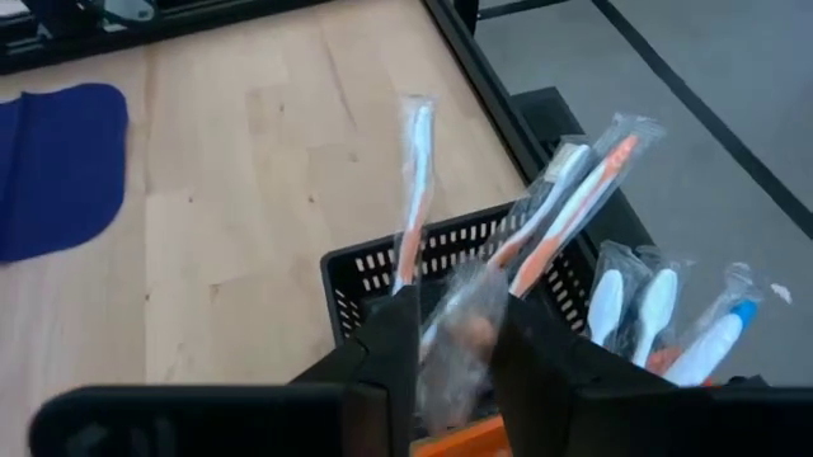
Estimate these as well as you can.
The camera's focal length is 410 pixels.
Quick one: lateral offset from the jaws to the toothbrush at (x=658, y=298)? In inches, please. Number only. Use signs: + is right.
4.4
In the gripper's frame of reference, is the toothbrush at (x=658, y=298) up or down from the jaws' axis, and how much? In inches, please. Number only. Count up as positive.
-1.8
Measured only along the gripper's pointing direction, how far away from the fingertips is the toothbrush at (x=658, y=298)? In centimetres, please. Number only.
8.0
